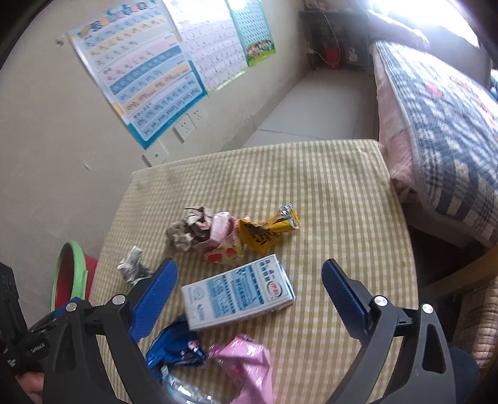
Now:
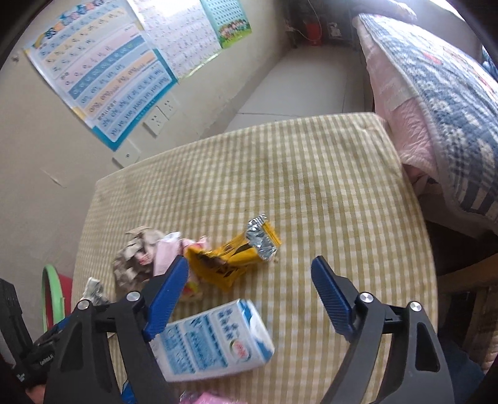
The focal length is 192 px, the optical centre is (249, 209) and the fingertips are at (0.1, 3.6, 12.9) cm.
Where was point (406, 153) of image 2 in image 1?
[394, 170]
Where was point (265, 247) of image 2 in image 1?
[293, 223]
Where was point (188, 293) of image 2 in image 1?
[232, 255]
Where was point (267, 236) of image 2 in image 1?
[293, 219]
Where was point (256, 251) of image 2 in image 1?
[289, 222]
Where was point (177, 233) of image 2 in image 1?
[226, 212]
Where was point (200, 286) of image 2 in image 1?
[243, 250]
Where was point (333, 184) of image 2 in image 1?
[339, 189]
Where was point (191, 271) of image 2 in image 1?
[237, 238]
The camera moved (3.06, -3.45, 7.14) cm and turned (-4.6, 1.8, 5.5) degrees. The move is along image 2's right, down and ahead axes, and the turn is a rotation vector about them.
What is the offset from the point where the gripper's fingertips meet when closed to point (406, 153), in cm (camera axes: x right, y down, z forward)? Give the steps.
Same point in image 1: (394, 170)
Lens distortion: large, but it has little effect on this depth
Without the rotation = (394, 170) rotated by (4.6, -1.8, -5.5) degrees = (383, 141)
Disparity in x = 383 - 406 = -23 px
Pixels from centre = 383 - 249 = 134 px
Depth = (focal length × move right - pixels from centre × move ahead) / disparity = (192 × 3.06 - 134 × 7.14) / (-23) = (587.52 - 956.76) / (-23) = -369.24 / (-23) = 16.1 cm
Right of the camera ≈ 18.4 cm
Down from the camera ≈ -6.6 cm
From the fingertips = (right, down, depth) - fingertips = (18.4, -6.6, 16.1) - (0.1, 3.6, 12.9) = (18.3, -10.2, 3.2) cm
Would closing now pinch that exact spot? no
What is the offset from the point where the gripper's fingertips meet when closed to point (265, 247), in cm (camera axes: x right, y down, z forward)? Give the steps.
Same point in image 1: (293, 223)
Lens distortion: small
Without the rotation = (293, 223) rotated by (4.6, -1.8, -5.5) degrees = (287, 204)
Disparity in y = 204 - 247 = -43 px
Pixels from centre = 204 - 209 = -5 px
Depth = (focal length × move down - pixels from centre × move ahead) / disparity = (192 × (-3.45) - (-5) × 7.14) / (-43) = (-662.4 - (-35.7)) / (-43) = -626.7 / (-43) = 14.6 cm
Right of the camera = (x - centre x) × depth / focal length = (265 - 249) × 14.6 / 192 = 1.2 cm
Down from the camera = (y - centre y) × depth / focal length = (247 - 209) × 14.6 / 192 = 2.9 cm
From the fingertips = (right, down, depth) - fingertips = (1.2, 2.9, 14.6) - (0.1, 3.6, 12.9) = (1.1, -0.7, 1.7) cm
Would closing now pinch that exact spot? no
